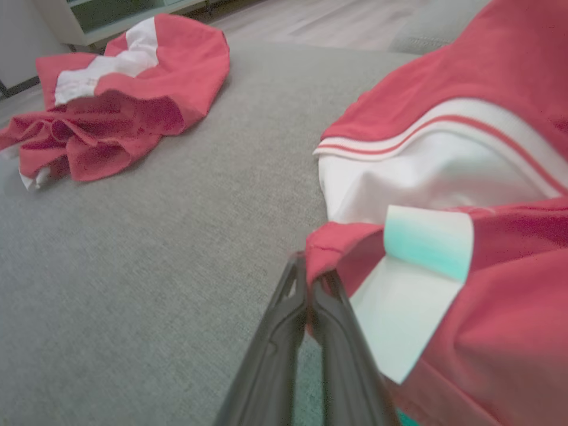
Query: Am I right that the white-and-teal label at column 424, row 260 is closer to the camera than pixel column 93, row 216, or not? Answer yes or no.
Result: Yes.
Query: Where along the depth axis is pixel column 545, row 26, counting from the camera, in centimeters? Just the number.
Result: 10.8
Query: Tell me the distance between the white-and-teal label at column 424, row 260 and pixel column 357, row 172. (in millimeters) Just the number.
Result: 72
